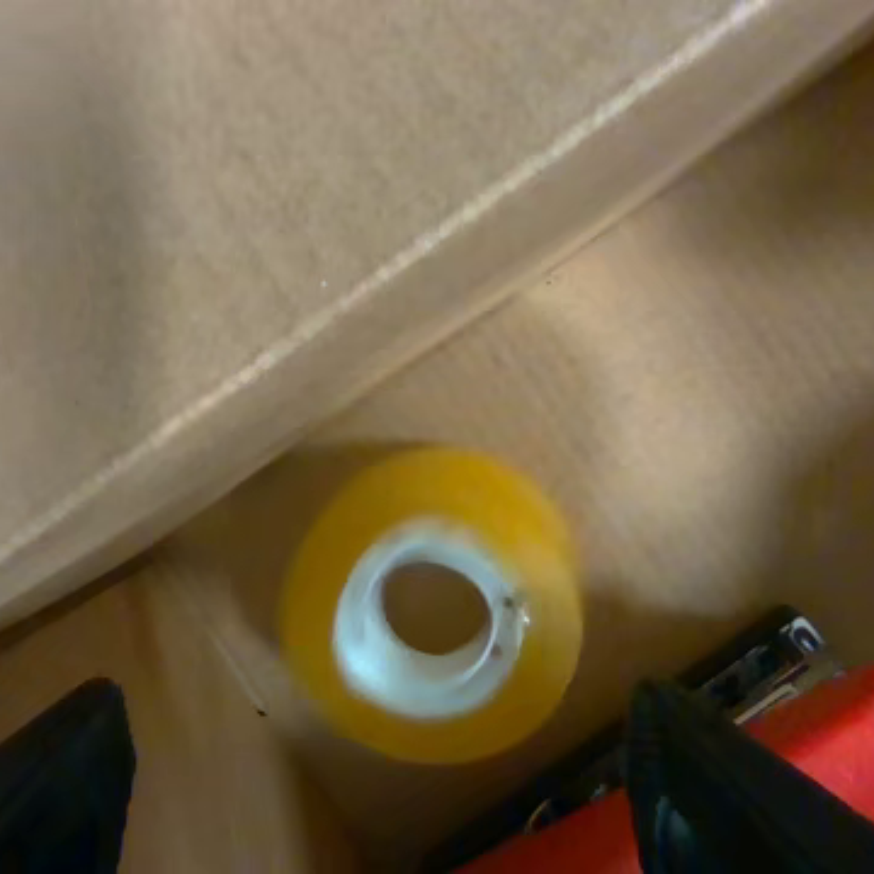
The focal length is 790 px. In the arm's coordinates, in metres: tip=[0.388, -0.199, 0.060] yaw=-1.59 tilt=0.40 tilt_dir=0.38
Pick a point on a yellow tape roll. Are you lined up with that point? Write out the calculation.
Yellow tape roll: at (438, 508)
Spot straight below the gripper: (435, 574)
Error right in the picture ≈ 0.001 m
Error up in the picture ≈ 0.014 m
Picture right, in the arm's axes = (cos(yaw), sin(yaw)) = (cos(-1.59), sin(-1.59)) = (-0.019, -1.000)
Picture up, in the arm's axes = (-sin(yaw), cos(yaw)) = (1.000, -0.019)
Move = error right · picture right + error up · picture up = 0.001 · (-0.019, -1.000) + 0.014 · (1.000, -0.019) = (0.014, -0.001) m
New position = tip + move = (0.388, -0.199) + (0.014, -0.001) = (0.402, -0.200) m
Length of the move = √(0.014² + (-0.001)²) = 0.014 m
Lined up (within 0.02 m)? 0.014 < 0.02, so yes
